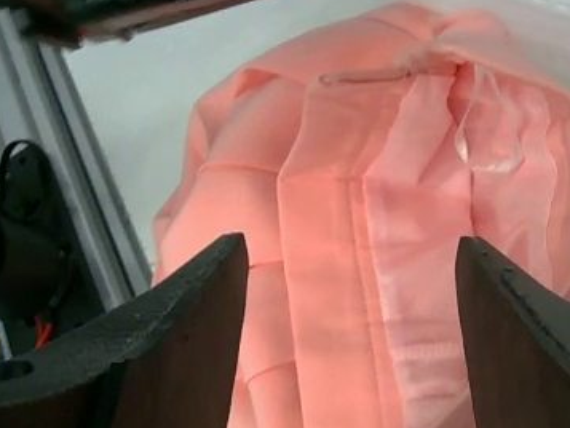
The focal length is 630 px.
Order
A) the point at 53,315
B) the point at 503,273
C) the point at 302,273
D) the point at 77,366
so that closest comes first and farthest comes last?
1. the point at 77,366
2. the point at 503,273
3. the point at 302,273
4. the point at 53,315

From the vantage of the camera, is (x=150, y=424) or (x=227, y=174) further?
(x=227, y=174)

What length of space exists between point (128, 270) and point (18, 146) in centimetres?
14.4

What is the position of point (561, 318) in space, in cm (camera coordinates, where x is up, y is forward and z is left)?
(-1.5, 8.7, -4.0)

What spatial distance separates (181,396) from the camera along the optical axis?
0.313 ft

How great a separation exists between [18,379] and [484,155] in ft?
0.795

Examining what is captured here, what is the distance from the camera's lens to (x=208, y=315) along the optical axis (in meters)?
0.110

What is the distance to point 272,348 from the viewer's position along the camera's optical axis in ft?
1.023

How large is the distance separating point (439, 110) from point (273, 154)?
8.6 centimetres

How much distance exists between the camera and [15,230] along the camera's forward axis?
1.375ft

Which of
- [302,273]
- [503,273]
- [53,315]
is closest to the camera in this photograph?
[503,273]

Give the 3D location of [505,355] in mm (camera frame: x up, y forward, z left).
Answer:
(-22, 95, -35)

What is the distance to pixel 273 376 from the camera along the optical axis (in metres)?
0.306

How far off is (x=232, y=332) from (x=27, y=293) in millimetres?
334

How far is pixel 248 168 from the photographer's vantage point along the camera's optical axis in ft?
1.050

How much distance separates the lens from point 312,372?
300mm

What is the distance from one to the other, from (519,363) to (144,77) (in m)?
0.480

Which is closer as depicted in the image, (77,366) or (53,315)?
(77,366)

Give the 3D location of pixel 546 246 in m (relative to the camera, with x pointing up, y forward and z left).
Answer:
(-0.014, 0.252, -0.110)

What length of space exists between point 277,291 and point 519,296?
0.223 m

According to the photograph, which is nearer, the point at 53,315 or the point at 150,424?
the point at 150,424

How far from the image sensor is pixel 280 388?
303mm

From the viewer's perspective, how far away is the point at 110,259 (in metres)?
0.458
